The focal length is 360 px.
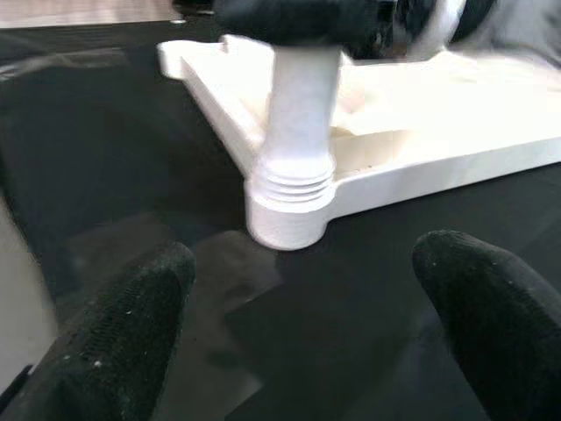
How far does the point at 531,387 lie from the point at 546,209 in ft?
1.005

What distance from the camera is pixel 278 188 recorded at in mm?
213

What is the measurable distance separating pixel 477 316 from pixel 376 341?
0.130 meters

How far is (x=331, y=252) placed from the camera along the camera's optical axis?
0.241 m

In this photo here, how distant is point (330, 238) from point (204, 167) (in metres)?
0.125

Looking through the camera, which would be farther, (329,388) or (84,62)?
(84,62)

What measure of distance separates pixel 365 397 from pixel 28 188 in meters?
0.273

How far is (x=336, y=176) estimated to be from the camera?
0.245 meters

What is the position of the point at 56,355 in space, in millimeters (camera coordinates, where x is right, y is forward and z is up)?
(-38, 59, -24)

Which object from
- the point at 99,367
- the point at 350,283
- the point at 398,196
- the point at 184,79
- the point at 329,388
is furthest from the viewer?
the point at 184,79

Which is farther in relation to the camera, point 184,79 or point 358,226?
point 184,79

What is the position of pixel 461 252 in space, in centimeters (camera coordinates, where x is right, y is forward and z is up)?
(4.2, 8.6, -1.0)

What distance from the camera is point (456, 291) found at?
0.271 ft

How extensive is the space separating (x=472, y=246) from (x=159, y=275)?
0.244 ft

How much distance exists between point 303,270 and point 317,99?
10.6 cm

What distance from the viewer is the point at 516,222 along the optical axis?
0.290m

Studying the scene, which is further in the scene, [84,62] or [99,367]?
[84,62]

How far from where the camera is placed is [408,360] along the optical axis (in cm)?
18.9

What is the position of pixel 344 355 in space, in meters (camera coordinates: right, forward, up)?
(0.032, 0.188, -0.076)

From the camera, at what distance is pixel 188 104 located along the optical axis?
1.281ft

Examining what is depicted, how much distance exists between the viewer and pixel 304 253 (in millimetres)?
238

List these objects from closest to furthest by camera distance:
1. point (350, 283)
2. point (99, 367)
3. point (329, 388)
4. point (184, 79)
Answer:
point (99, 367) < point (329, 388) < point (350, 283) < point (184, 79)

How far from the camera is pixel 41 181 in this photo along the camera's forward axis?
276 millimetres
